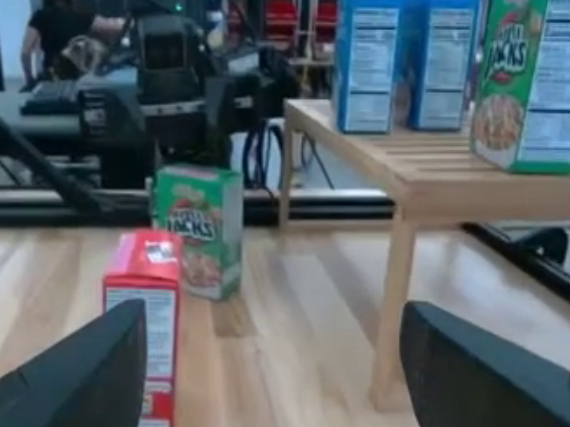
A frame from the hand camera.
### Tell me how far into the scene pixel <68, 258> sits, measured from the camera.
approximately 63.0 cm

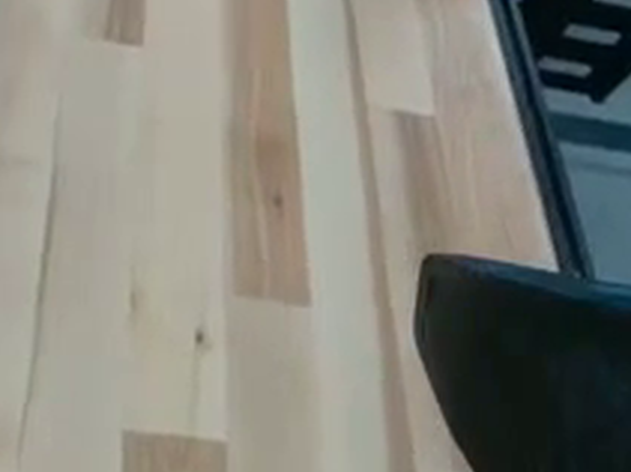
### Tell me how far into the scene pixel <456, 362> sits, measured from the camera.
approximately 10.5 cm

